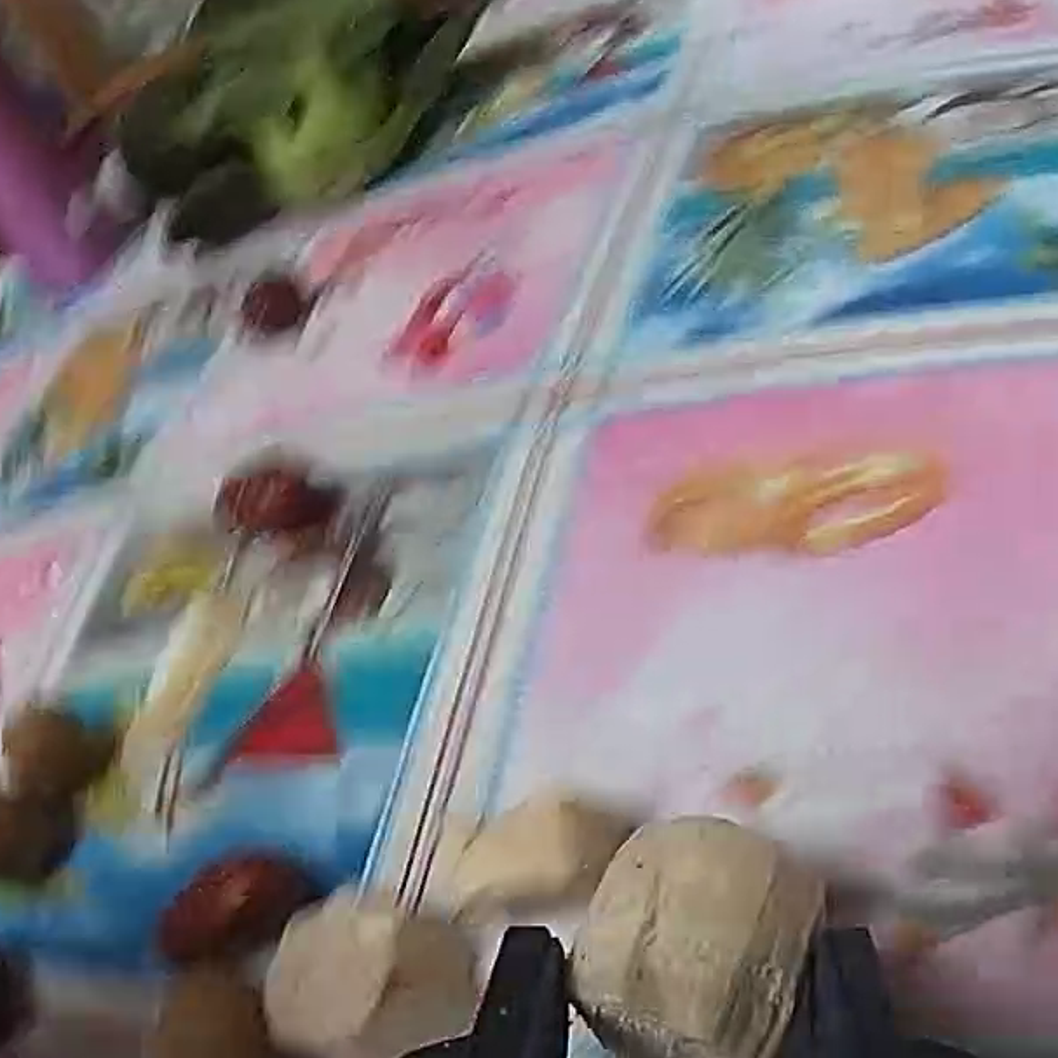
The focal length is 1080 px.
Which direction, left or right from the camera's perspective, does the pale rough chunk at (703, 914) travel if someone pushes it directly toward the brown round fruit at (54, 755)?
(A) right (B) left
(B) left
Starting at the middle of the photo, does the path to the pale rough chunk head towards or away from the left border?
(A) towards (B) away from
(B) away from
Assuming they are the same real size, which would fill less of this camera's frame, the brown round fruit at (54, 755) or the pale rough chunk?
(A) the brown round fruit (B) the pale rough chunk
(A) the brown round fruit
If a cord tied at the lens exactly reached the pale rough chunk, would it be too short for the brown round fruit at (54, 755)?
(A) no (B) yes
(B) yes
